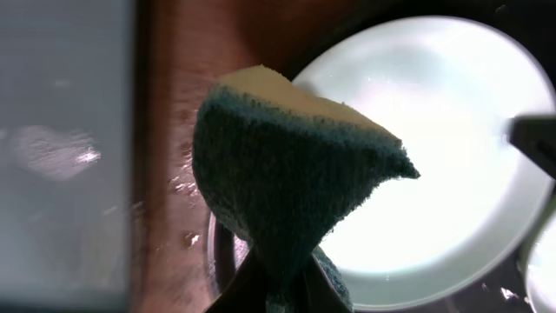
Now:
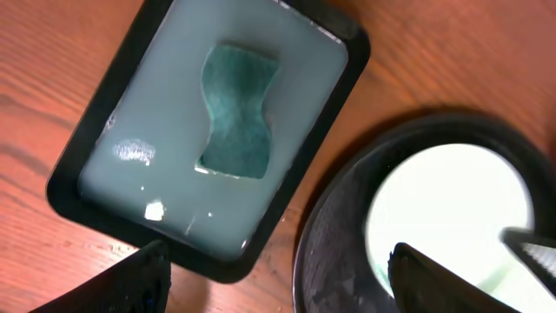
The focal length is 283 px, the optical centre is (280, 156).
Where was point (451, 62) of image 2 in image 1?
out of view
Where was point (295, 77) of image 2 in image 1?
[77, 21]
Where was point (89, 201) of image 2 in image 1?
out of view
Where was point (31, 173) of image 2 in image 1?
out of view
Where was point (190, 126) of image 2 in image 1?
out of view
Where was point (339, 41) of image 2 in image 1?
out of view
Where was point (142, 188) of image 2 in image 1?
out of view
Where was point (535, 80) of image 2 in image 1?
out of view
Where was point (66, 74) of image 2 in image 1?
out of view
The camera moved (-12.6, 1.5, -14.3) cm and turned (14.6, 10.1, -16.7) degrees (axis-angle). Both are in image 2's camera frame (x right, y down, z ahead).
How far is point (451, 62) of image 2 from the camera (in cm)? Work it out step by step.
Same point in image 1: out of view, so can't triangulate
Estimated depth ≈ 32.1 cm
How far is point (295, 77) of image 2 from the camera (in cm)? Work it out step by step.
Same point in image 1: (77, 21)
Lens distortion: small
Without the rotation = (77, 21) rotated by (-14.6, -10.1, 16.7) degrees = (62, 30)
Shift in x = 62 − 295 = -233 px
Pixels from centre = 62 − 280 = -218 px
Depth = (focal length × move right − pixels from centre × move ahead) / shift = (283 × (-12.6) − (-218) × (-14.3)) / (-233) = (-3565.8 − 3117.4) / (-233) = -6683.2 / (-233) = 28.7 cm
